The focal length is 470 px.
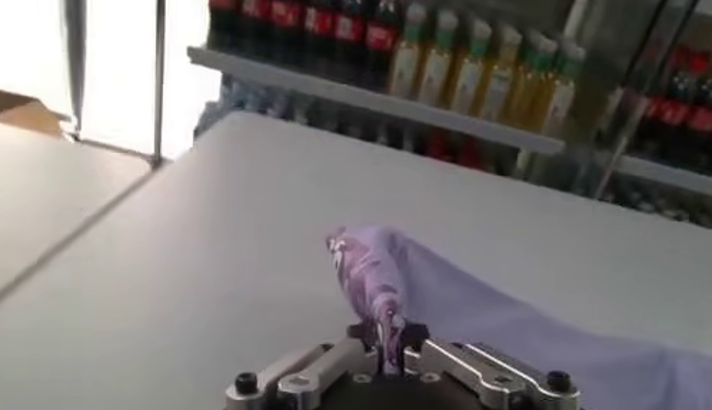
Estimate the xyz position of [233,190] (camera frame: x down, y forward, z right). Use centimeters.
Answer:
(-1.2, 42.1, -10.9)

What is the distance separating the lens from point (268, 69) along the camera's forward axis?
1077 millimetres

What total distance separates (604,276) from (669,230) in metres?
0.199

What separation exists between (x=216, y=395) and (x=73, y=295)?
11.1cm

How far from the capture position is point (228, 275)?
32.2 cm

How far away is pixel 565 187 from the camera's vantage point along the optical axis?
1.072 metres

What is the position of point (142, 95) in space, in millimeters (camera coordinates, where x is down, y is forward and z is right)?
(-428, 1848, -835)

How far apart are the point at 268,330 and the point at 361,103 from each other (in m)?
0.869

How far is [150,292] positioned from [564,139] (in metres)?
1.031

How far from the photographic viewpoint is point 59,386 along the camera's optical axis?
0.731 feet

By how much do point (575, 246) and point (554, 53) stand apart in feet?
2.351

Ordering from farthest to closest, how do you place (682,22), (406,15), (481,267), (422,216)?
(406,15) → (682,22) → (422,216) → (481,267)

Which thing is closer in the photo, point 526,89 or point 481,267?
point 481,267

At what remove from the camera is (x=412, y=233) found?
1.396ft

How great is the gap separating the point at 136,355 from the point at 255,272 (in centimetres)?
10.0

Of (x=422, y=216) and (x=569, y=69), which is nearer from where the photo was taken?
(x=422, y=216)

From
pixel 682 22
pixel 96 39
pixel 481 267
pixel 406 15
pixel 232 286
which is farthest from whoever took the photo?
pixel 96 39

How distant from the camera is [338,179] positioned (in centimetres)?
48.9

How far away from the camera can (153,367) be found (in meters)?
0.244

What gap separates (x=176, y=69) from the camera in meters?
1.542

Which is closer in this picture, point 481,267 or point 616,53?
point 481,267

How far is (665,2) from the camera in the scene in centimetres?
85.9

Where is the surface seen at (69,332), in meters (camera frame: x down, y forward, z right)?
(0.069, 0.252, -0.155)
